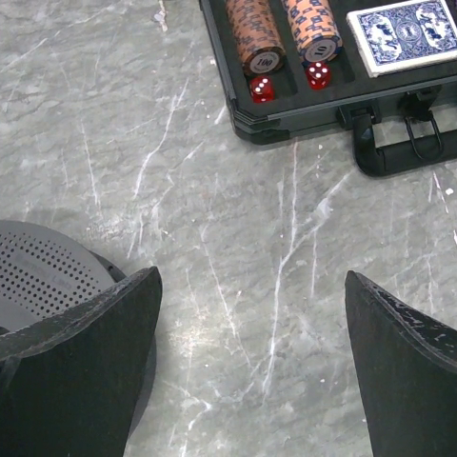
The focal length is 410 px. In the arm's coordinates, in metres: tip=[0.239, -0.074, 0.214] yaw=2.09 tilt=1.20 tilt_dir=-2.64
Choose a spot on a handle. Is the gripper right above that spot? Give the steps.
Handle: at (391, 159)
Spot straight below the gripper: (246, 327)
Offset right in the picture ≈ 0.126 m
Offset up in the picture ≈ 0.147 m
Picture right, in the arm's axes = (cos(yaw), sin(yaw)) = (cos(2.09), sin(2.09)) = (-0.496, 0.868)
Picture up, in the arm's axes = (-sin(yaw), cos(yaw)) = (-0.868, -0.496)
Move = offset right × picture right + offset up × picture up = 0.126 × (-0.496, 0.868) + 0.147 × (-0.868, -0.496) = (-0.190, 0.036) m
Target = tip + move = (0.239, -0.074) + (-0.190, 0.036) = (0.049, -0.038) m
Distance to move = √((-0.190)² + 0.036²) = 0.193 m
Lined up (within 0.02 m)? 0.193 ≥ 0.02, so no
